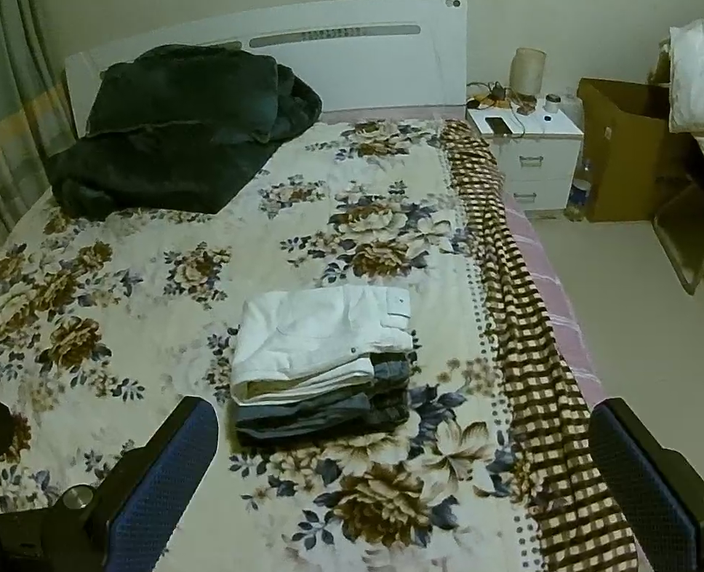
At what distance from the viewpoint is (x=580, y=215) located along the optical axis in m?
1.890

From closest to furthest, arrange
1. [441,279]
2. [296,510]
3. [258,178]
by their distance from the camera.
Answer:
[296,510], [441,279], [258,178]

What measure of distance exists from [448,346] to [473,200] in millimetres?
519

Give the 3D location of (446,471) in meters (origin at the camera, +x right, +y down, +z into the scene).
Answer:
(0.147, 0.302, 0.669)

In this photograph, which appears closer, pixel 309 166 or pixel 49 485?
pixel 49 485

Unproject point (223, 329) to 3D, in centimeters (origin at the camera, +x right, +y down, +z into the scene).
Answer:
(-27.7, 9.4, 93.1)

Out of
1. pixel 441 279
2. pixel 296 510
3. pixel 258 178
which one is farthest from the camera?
pixel 258 178

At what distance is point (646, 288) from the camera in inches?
61.85

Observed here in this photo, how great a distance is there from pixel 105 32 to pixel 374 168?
1.424m

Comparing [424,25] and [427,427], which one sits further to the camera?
[424,25]

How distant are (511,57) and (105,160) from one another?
165.1cm

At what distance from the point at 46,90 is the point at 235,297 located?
1.546m

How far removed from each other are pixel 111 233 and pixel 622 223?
2.144 metres

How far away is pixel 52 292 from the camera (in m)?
1.047

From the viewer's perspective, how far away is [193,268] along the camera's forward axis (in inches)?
42.44

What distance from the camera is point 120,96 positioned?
1.308 metres

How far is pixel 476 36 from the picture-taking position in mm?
1602

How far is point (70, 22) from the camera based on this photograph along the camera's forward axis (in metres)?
1.463

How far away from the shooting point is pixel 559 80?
1710 mm

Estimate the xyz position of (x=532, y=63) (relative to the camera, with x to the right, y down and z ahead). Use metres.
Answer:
(0.752, -0.951, 1.617)

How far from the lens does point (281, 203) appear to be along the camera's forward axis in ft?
4.101

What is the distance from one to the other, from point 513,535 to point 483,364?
1.070 feet

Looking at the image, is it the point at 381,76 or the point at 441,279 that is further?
the point at 381,76
